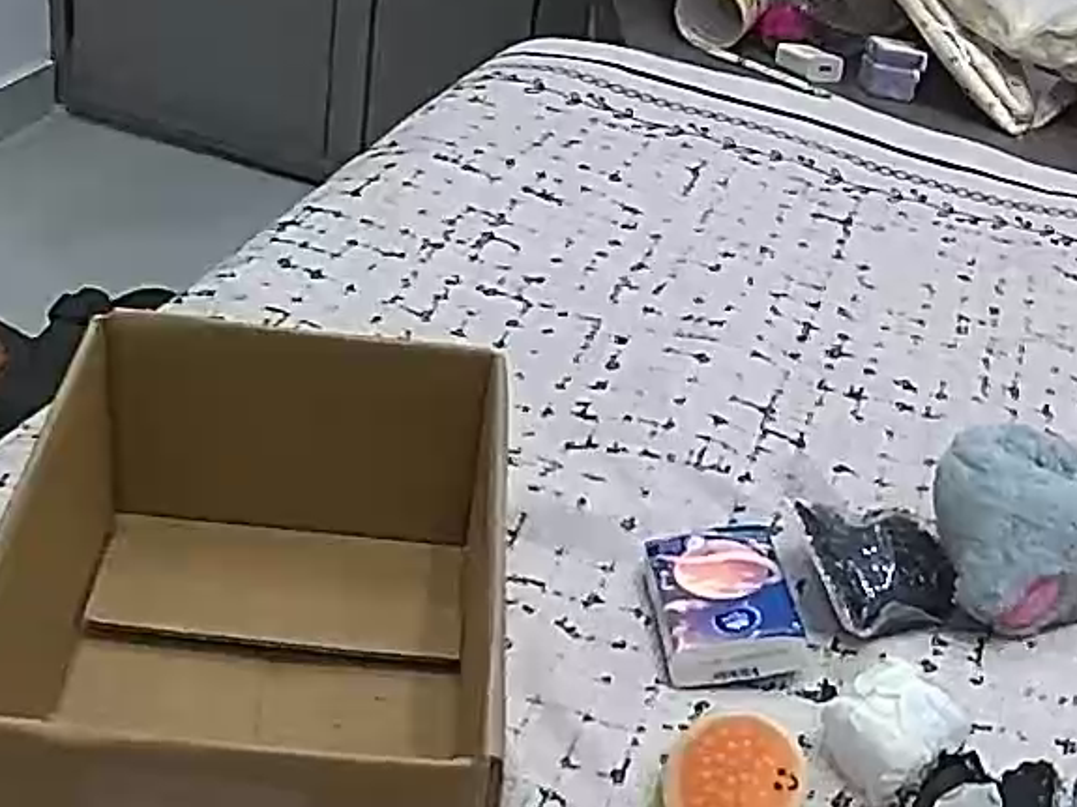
When the grey-blue fluffy plush @ (1025, 527) is pulled away from the blue tissue pack, which side of the grey-blue fluffy plush @ (1025, 527) goes first, left or right?
right
Which should a helper touch first if told to work through the objects from left to right in this photo, the burger plush @ (729, 794) or the grey-blue fluffy plush @ (1025, 527)?
the burger plush
If the white wad slides right in the image, does the sideways gap between it and the burger plush @ (729, 794) get smaller?
no
To crop the grey-blue fluffy plush @ (1025, 527) out of the photo while keeping the white wad, which edge should you trim from: bottom or top?
top
With y pointing up, when moving the mouse from the burger plush @ (729, 794) to the blue tissue pack, is the vertical offset positive or negative?
positive
Tapping the black pouch on its right edge sends it which way, toward the centre or away from the centre of the image?
toward the centre
